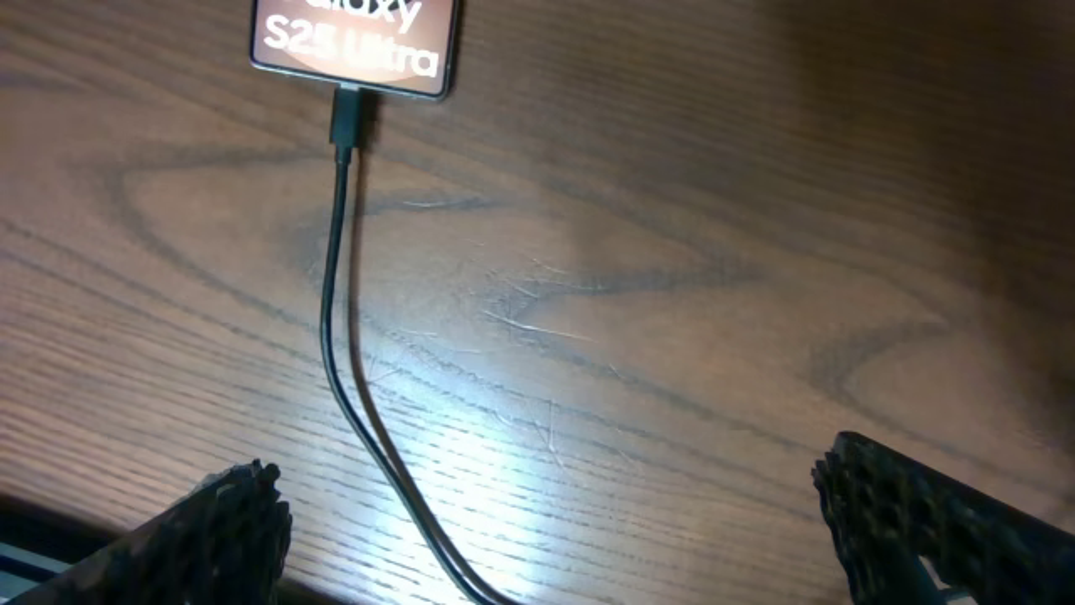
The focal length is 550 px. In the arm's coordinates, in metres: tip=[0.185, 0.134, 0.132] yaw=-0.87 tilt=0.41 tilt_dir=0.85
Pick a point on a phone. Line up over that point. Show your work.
Phone: at (375, 44)
Spot straight below the gripper: (555, 372)
Error right in the image ≈ -0.075 m
Error up in the image ≈ 0.137 m
Image right, in the arm's axes = (cos(yaw), sin(yaw)) = (cos(-0.87), sin(-0.87)) = (0.645, -0.764)
Image up, in the arm's axes = (-sin(yaw), cos(yaw)) = (0.764, 0.645)
Move = error right × image right + error up × image up = -0.075 × (0.645, -0.764) + 0.137 × (0.764, 0.645) = (0.056, 0.146) m
Goal = tip + move = (0.185, 0.134) + (0.056, 0.146) = (0.241, 0.280) m
Length of the move = √(0.056² + 0.146²) = 0.156 m
Lined up already (within 0.02 m)? 0.156 ≥ 0.02, so no
